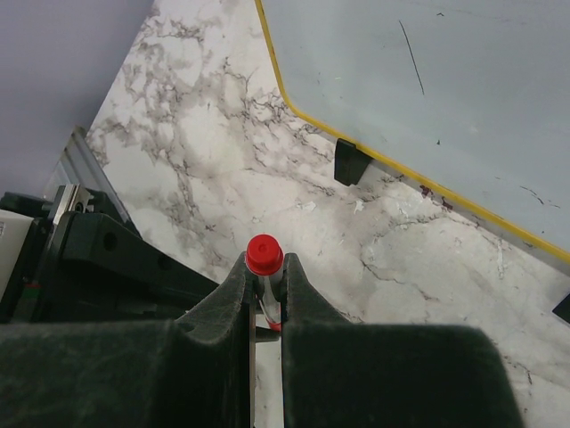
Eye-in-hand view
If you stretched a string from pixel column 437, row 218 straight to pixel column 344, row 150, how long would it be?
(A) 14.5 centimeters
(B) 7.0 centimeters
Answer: B
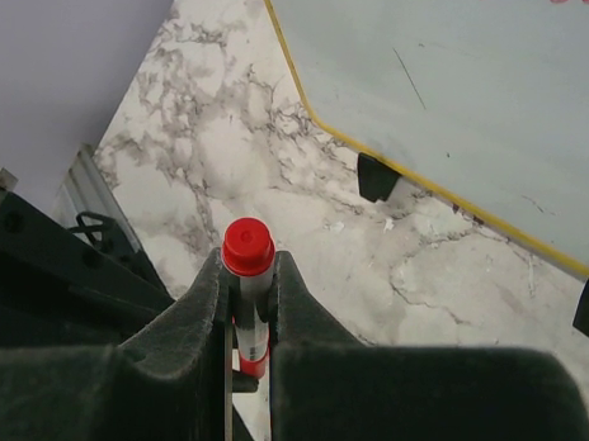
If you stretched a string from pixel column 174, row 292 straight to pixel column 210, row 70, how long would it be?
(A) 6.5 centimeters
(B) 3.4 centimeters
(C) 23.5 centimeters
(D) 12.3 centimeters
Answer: C
